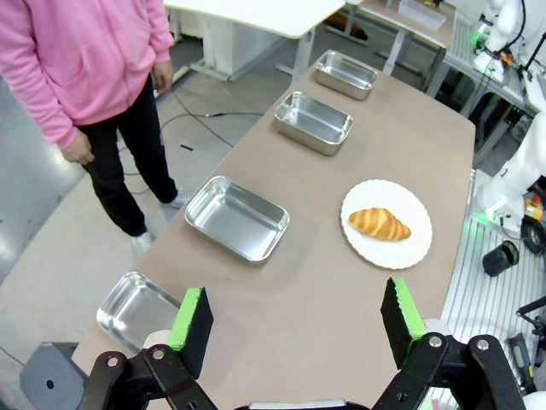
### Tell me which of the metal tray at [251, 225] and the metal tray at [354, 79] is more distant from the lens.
the metal tray at [354, 79]

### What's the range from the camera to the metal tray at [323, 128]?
about 80.1 centimeters

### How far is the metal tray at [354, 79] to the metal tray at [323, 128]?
about 27.8 centimeters

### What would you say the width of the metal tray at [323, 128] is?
about 19.2 centimeters

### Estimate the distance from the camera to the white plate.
about 69.5 centimeters

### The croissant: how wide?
about 6.6 centimeters

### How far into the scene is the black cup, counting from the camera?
about 73.2 centimeters

